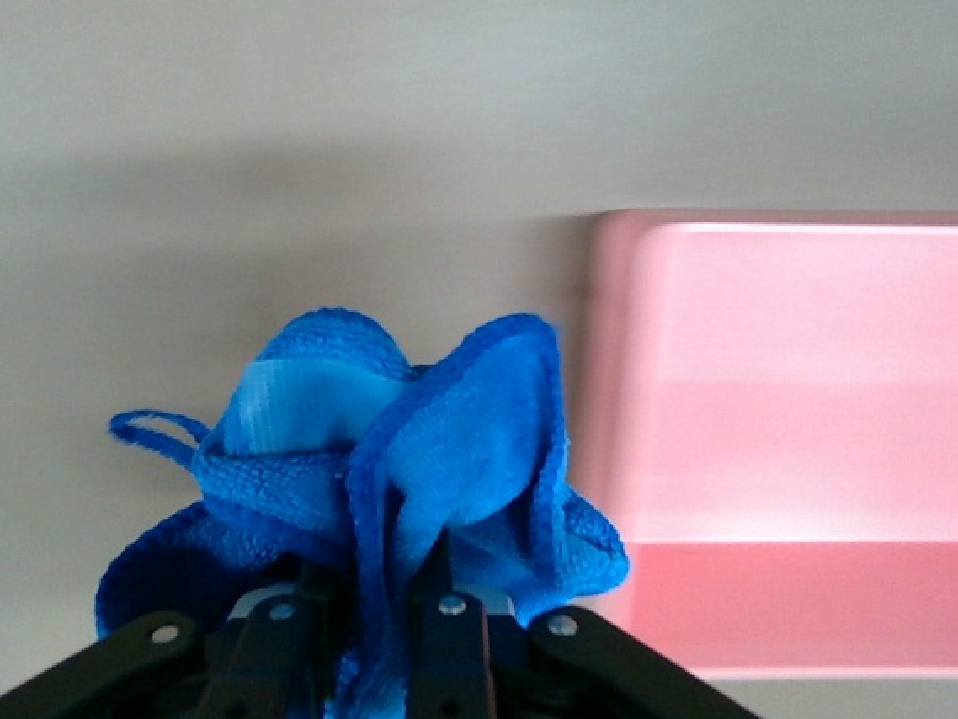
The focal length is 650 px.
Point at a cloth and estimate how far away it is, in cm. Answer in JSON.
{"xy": [317, 475], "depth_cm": 13.1}
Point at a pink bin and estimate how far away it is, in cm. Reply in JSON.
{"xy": [766, 448], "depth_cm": 39.8}
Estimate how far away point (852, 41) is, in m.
0.328
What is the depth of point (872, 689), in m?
0.465
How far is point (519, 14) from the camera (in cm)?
32.1
